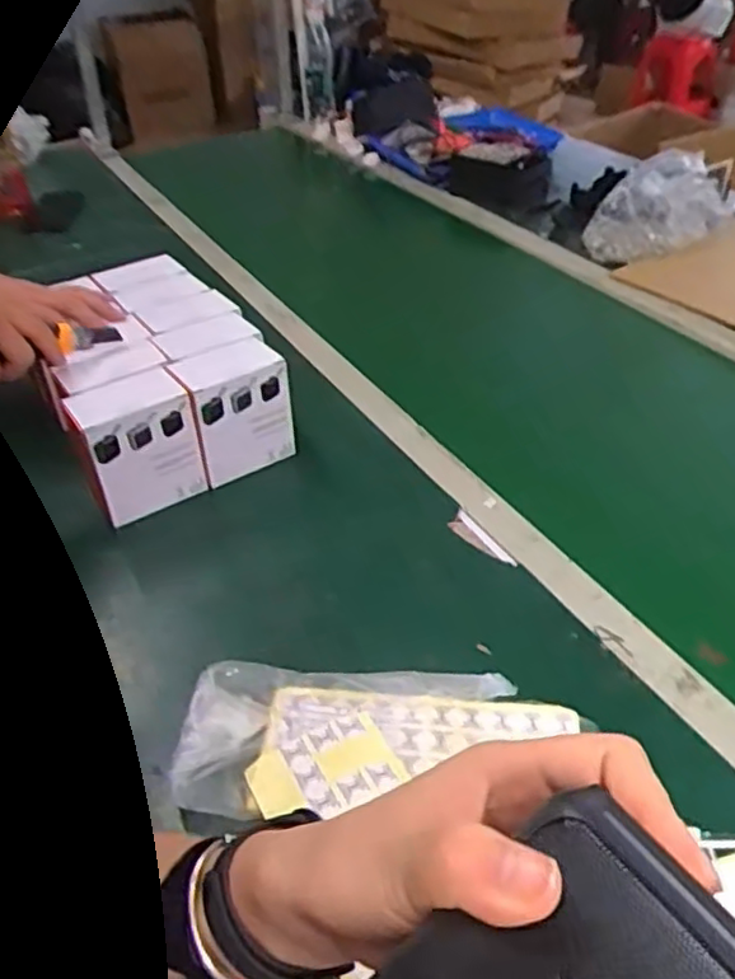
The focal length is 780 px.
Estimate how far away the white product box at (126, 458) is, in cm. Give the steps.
Edge pixels: (118, 381), (160, 511)
True size ≈ 12.9 cm
Apparent size = √((160 − 118)² + (511 − 381)²) = 137 px
Distance = focal length × true size ÷ apparent size = 780 × 12.9 ÷ 137 = 73.4 cm
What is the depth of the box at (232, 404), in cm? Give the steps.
Edge pixels: (221, 347), (264, 469)
True size ≈ 12.9 cm
Apparent size = √((264 − 221)² + (469 − 347)²) = 129 px
Distance = focal length × true size ÷ apparent size = 780 × 12.9 ÷ 129 = 78.0 cm
